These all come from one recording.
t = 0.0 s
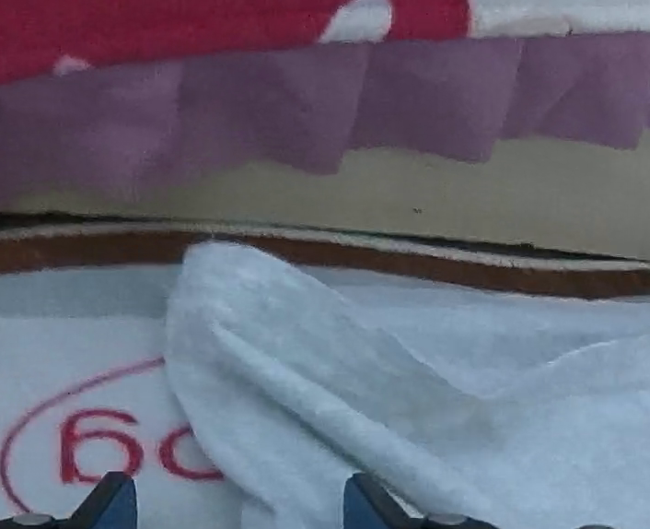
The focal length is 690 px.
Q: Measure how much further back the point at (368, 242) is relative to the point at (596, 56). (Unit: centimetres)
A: 3.7 centimeters
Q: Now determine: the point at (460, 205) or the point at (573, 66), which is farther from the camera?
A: the point at (460, 205)
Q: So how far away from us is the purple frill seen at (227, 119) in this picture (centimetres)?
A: 22.2 centimeters
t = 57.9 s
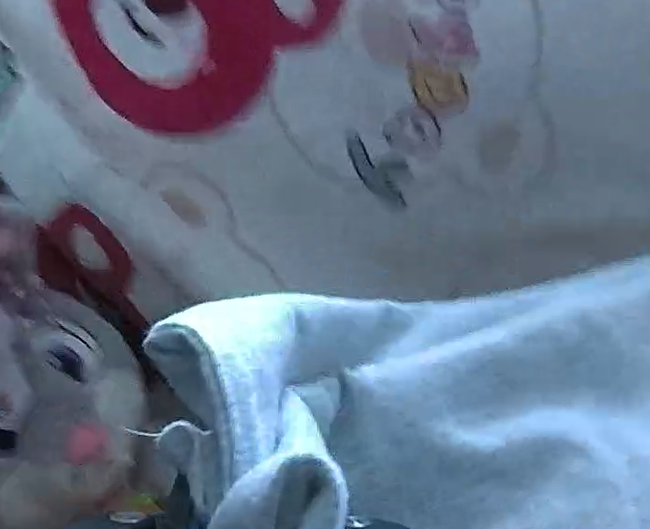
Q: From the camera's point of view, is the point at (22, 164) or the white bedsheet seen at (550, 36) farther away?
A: the point at (22, 164)
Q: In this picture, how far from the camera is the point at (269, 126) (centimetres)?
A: 44.5 centimeters
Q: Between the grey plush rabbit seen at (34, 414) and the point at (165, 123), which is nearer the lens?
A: the grey plush rabbit seen at (34, 414)
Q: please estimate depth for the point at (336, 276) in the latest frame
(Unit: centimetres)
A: 47.6 centimeters
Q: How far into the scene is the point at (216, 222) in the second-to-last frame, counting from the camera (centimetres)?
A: 25.3 centimeters
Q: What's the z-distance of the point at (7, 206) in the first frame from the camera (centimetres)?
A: 22.4 centimeters
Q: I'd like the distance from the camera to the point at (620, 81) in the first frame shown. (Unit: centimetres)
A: 24.5 centimeters
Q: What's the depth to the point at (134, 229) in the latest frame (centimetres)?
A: 47.7 centimeters
